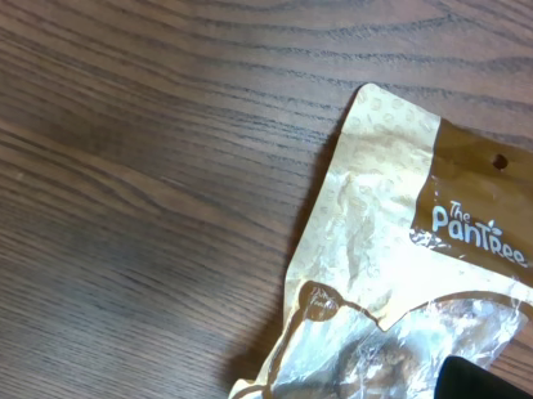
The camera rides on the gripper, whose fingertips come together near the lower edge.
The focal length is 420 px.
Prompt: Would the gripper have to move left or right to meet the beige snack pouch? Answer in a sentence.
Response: Pretty sure it's right.

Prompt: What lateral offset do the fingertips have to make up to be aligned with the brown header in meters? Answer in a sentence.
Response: That's 0.133 m to the right.

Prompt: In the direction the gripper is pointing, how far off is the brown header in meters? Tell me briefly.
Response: Looks like 0.113 m.

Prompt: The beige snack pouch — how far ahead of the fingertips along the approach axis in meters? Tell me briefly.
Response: 0.103 m or so.

